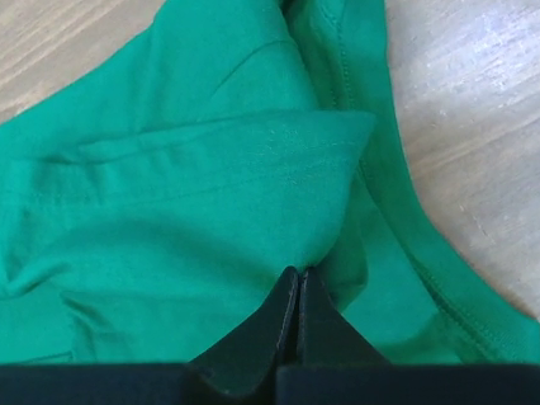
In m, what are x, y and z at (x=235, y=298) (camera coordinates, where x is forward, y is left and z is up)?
(0.237, 0.016, -0.046)

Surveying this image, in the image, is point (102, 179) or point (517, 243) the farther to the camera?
point (102, 179)

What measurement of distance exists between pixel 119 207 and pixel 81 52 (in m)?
0.077

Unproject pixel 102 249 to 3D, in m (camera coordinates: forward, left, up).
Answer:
(0.255, 0.083, -0.023)

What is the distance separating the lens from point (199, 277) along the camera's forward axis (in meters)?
0.240

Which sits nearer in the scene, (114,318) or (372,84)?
(372,84)

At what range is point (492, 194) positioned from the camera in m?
0.197

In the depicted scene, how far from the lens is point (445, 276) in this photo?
202 millimetres

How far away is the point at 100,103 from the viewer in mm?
247

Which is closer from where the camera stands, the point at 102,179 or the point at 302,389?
the point at 302,389

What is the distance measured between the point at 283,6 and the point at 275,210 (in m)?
0.084

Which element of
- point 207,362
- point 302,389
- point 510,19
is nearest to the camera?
point 302,389

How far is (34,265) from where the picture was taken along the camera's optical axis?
10.76 inches

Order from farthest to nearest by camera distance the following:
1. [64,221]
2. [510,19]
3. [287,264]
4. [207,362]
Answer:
[64,221]
[287,264]
[510,19]
[207,362]

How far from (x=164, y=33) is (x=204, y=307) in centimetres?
12.7

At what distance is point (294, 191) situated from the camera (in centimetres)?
21.0

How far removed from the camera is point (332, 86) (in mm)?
205

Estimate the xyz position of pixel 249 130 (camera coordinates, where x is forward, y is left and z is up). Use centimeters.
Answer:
(21.5, 0.9, 3.1)

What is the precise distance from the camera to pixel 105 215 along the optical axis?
0.254m

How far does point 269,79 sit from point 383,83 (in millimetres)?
46

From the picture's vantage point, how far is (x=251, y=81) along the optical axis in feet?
0.688

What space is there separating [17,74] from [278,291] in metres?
0.209

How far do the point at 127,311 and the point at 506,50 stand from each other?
21.5cm
